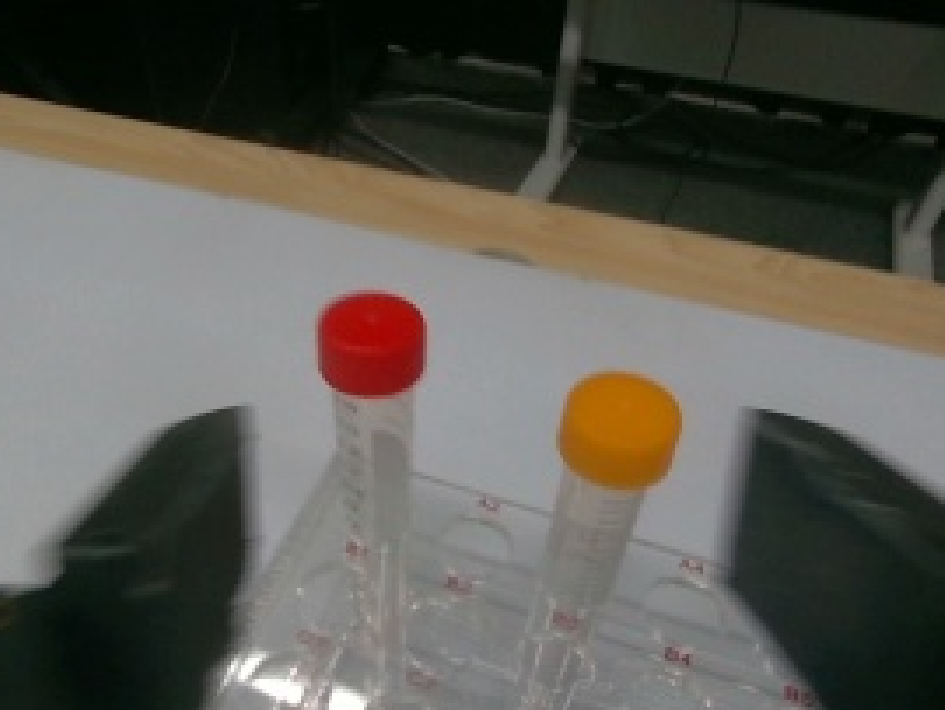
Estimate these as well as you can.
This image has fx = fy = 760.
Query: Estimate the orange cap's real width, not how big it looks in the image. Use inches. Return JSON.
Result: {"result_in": 0.8}
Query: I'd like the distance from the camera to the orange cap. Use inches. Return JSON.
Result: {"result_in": 5.2}
